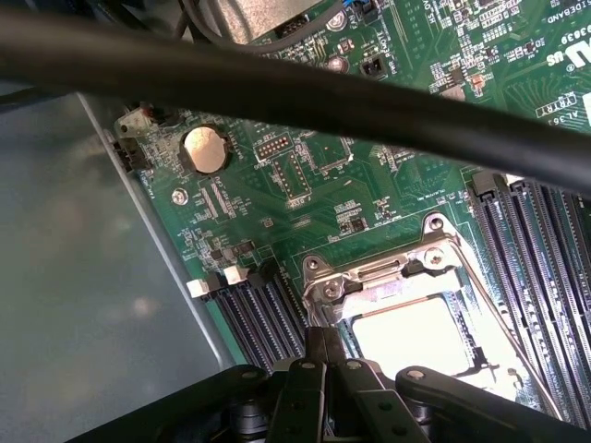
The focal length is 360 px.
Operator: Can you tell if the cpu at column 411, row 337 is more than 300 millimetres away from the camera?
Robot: No.
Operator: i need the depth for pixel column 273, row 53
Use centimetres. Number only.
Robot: 14.5
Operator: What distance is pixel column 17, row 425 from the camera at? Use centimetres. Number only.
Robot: 9.8
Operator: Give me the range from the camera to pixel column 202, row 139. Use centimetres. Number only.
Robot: 15.6
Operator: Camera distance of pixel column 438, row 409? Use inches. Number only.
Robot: 3.6
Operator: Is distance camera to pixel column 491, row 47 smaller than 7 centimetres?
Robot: No.
